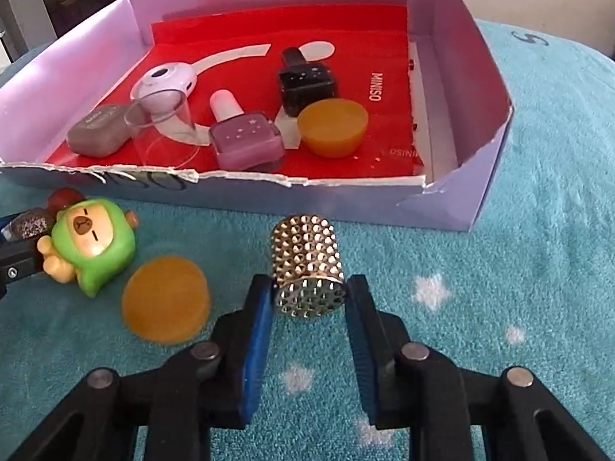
Which way would a fan aimed from the orange puck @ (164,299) at the studded gold cylinder @ (305,247) push the air, left or right as seen by the camera? Return JSON.
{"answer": "right"}
Turn the picture upside down. Is the studded gold cylinder @ (305,247) now to the left or right of the orange puck? Return JSON.
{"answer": "left"}
